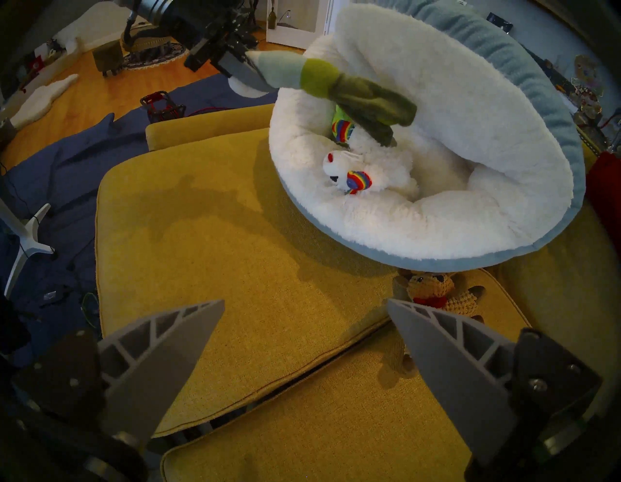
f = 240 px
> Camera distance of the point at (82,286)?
around 938 mm
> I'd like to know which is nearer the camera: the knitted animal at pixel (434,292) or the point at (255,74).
the point at (255,74)
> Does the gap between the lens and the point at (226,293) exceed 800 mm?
no
